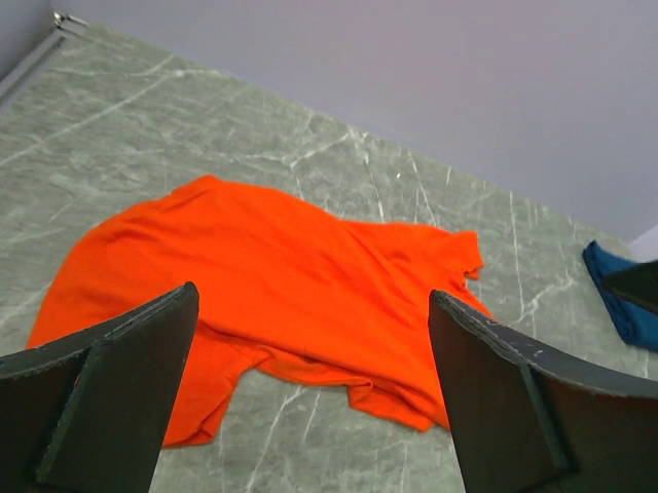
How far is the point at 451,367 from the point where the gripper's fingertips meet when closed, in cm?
5.5

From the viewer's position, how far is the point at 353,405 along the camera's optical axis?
15.53 inches

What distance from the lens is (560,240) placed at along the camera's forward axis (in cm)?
77.6

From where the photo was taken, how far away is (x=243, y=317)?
387 millimetres

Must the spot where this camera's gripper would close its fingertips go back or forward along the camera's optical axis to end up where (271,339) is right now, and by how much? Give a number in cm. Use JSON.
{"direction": "forward", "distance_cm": 23.5}

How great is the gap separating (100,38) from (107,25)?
3.9cm

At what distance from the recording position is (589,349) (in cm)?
61.2

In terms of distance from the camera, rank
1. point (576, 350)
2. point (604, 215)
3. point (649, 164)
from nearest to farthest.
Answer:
point (576, 350)
point (649, 164)
point (604, 215)

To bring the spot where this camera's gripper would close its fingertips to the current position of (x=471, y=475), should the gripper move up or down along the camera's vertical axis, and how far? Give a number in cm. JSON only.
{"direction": "down", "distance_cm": 4.2}

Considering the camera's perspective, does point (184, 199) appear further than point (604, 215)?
No

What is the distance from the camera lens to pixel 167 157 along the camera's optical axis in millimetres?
480

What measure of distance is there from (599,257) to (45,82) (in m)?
0.908

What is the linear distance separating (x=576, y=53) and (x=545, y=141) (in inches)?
6.15

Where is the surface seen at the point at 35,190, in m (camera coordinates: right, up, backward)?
(-0.284, 0.057, -0.387)

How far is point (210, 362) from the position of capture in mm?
356

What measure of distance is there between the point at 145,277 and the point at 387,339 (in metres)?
0.259

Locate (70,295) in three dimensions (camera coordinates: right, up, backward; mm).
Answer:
(-216, -39, -334)

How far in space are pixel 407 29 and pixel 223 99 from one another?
0.934 feet

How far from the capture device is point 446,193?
27.46 inches

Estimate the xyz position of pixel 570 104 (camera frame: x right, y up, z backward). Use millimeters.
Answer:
(399, 239, -654)

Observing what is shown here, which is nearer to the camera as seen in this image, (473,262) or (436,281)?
(436,281)

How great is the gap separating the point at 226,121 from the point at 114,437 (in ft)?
1.735

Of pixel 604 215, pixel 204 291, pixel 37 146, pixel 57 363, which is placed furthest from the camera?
pixel 604 215

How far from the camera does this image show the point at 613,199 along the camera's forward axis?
81.7cm

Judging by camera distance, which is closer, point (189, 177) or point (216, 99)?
point (189, 177)

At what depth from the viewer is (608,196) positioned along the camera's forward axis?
810mm

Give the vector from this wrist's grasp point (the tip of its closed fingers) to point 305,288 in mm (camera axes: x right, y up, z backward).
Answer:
(-18, -26, -299)
